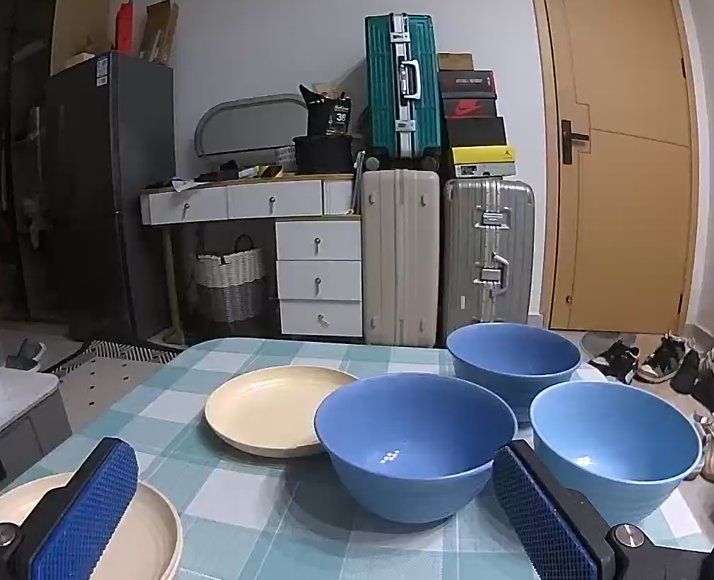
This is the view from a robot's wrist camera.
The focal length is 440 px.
Looking through the camera, the spot at pixel (181,413) is about 49 cm away.
Looking through the camera, the spot at pixel (351,34) is about 186 cm away.
The spot at pixel (606,323) lies at roughly 201 cm from the camera.
Measured from the camera, the farther of the spot at pixel (433,405) and the spot at pixel (612,171) is the spot at pixel (612,171).
From the spot at pixel (612,171) to the spot at pixel (165,121) it is 226 cm.
